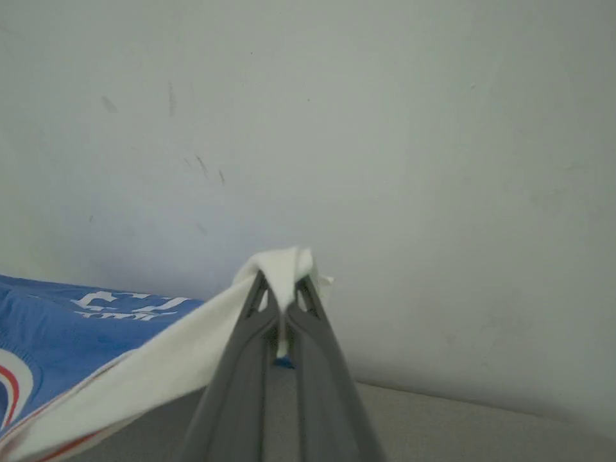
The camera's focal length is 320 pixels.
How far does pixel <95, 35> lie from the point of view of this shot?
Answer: 23.4 centimetres.
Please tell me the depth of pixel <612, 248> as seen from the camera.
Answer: 28.5 centimetres.
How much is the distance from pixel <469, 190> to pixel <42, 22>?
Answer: 37.5 centimetres.
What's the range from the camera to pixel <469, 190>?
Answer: 27.2 centimetres.
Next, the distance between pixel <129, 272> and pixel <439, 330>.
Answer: 39.5 centimetres.
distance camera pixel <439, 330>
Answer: 38.2 centimetres.
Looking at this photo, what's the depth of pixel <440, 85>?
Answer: 22.7 centimetres.
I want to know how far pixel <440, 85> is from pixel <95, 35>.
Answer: 26.6 centimetres.
